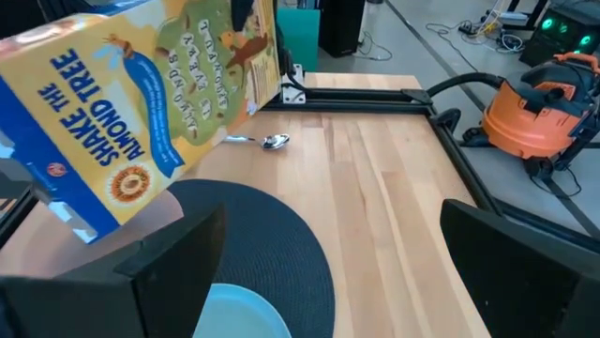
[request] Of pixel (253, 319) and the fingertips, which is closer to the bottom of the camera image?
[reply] pixel (253, 319)
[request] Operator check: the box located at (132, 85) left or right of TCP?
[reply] left
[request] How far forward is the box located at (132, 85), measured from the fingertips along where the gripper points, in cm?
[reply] 18.6
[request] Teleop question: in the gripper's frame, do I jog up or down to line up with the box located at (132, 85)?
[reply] up
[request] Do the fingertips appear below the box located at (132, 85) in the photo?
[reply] yes
